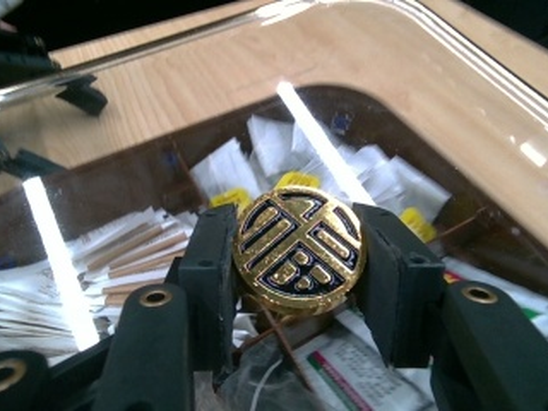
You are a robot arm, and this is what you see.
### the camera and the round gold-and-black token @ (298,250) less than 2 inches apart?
Nope.

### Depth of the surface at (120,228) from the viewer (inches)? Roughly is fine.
8 inches.

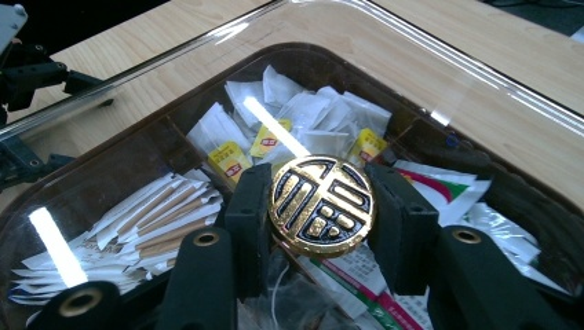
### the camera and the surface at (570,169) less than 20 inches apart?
Yep.

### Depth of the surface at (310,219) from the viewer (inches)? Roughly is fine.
3 inches.

